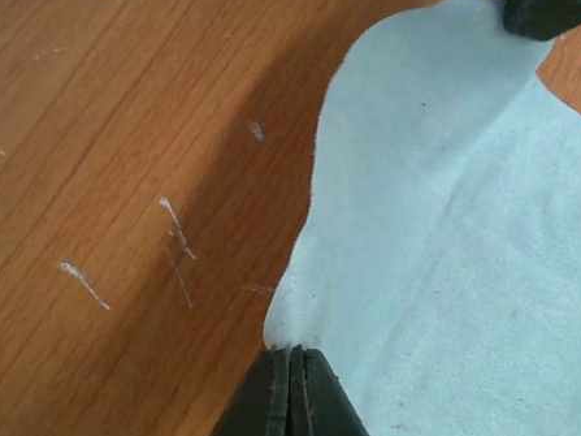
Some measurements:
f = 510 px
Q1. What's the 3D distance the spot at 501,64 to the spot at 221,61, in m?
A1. 0.083

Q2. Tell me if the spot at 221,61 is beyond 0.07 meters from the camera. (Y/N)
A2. Y.

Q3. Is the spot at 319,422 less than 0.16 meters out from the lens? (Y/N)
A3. Y.

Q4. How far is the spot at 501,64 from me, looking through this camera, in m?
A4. 0.141

